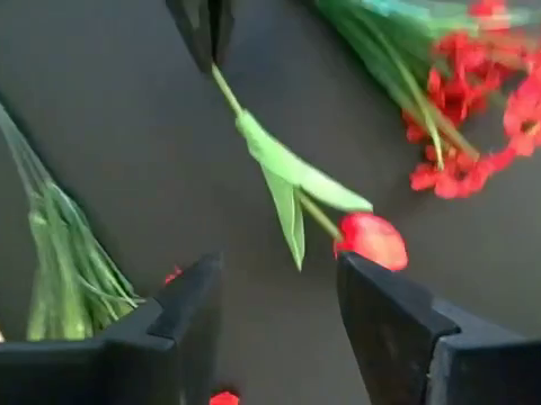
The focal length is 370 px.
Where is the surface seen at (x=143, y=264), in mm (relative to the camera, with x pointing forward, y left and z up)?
(263, 92, -45)

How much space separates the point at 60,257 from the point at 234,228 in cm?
12.1

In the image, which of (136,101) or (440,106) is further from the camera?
(136,101)

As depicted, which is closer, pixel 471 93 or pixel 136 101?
pixel 471 93

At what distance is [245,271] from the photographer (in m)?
0.258

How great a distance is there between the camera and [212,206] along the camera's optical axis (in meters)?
0.263

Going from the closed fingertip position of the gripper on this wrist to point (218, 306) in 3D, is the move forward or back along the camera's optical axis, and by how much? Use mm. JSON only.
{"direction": "back", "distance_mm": 21}

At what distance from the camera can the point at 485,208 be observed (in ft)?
0.826

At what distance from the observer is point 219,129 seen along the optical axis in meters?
0.267

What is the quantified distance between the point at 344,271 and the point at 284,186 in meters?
0.132

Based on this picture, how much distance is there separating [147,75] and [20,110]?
10.5 centimetres

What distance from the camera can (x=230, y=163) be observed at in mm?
264

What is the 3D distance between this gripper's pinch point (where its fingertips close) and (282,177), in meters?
0.119

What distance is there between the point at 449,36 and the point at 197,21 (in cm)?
15.4

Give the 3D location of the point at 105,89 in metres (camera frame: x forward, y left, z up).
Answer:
(0.274, 0.127, 0.087)

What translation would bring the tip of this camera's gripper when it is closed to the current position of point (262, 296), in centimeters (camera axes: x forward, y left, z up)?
(14.7, 1.2, -4.7)

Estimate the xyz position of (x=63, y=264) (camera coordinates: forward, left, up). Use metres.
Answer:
(0.242, 0.141, -0.042)

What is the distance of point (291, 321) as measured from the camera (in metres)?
0.254

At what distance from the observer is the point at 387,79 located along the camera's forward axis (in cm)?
24.6

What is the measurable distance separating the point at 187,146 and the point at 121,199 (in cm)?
6.3

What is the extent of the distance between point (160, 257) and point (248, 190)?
8.0 centimetres

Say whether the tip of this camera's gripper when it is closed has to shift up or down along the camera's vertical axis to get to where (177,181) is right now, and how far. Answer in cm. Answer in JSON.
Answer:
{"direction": "up", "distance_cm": 3.4}

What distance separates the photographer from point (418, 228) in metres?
0.253

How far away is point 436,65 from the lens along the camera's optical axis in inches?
9.15
